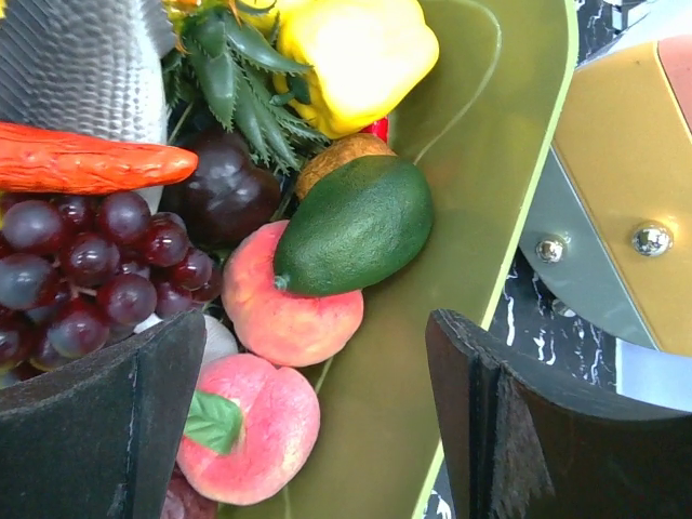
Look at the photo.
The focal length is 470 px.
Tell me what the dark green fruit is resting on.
It is resting on a pink peach, with a brown item touching it from behind.

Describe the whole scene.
An olive-green bin holds a pile of what looks like artificial produce, with two dark gripper fingers reaching in from the bottom of the view. The items sit mostly toward the left, leaving the right side of the bin empty. Outside the bin are a black surface with white marbling and a tan and grey object with shiny round metal studs.

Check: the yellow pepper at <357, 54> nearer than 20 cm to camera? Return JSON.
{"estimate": false}

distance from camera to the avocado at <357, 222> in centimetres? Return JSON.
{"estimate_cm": 20.7}

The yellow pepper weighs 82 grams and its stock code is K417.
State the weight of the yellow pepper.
82 grams

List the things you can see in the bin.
There are grapes, two peaches, a dark green avocado-like fruit, a yellow pepper, a carrot-like orange item, a dark purple item, a brown item, spiky green leaves and a silvery scaled item.

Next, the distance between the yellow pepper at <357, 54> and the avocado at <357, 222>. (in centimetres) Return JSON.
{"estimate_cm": 9.8}

